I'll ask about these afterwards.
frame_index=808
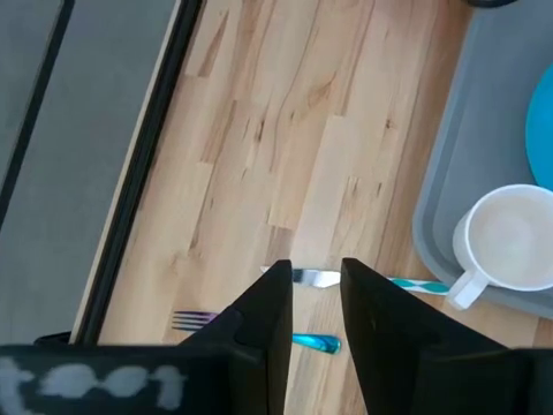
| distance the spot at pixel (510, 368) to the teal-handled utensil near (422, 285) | 37.5 cm. |
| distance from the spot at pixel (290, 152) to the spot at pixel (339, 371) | 25.9 cm. |
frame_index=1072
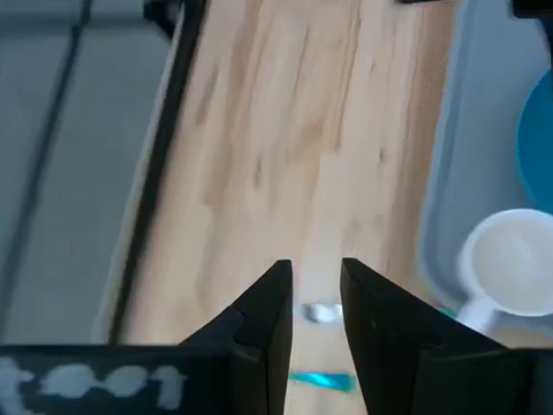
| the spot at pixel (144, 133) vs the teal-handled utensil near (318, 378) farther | The spot at pixel (144, 133). |
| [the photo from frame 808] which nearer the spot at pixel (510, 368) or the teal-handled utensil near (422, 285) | The spot at pixel (510, 368). |
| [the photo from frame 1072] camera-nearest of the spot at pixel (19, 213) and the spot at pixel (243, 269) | The spot at pixel (243, 269). |
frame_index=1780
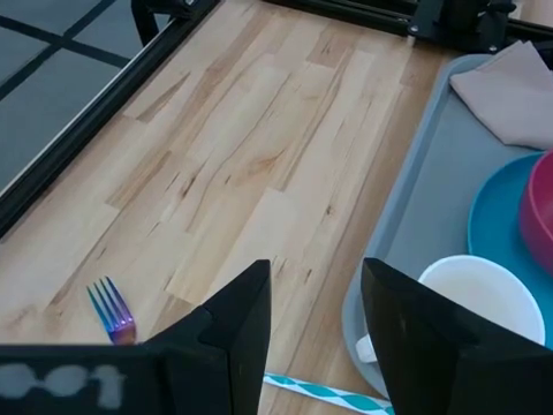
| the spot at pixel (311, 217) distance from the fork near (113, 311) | 21.2 cm. |
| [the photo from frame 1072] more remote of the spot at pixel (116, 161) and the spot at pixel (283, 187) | The spot at pixel (116, 161). |
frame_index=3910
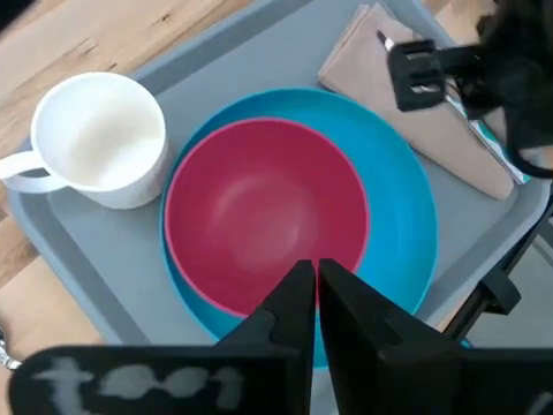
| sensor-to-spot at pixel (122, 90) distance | 28.2 cm. |
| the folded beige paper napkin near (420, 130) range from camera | 39.5 cm. |
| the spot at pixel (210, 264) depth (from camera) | 29.3 cm. |
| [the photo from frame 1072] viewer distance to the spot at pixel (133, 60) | 178.0 cm. |
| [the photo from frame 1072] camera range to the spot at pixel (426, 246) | 38.8 cm. |
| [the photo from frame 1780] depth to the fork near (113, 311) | 34.4 cm. |
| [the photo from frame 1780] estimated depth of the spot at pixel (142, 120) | 47.3 cm. |
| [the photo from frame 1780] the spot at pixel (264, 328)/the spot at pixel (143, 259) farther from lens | The spot at pixel (143, 259). |
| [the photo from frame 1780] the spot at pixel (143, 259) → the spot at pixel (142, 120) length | 19.1 cm. |
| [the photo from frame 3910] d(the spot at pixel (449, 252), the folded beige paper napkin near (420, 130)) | 13.1 cm. |
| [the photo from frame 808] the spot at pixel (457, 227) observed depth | 36.3 cm. |
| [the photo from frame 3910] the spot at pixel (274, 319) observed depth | 6.8 cm. |
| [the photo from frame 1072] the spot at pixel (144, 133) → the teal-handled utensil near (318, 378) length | 149.2 cm. |
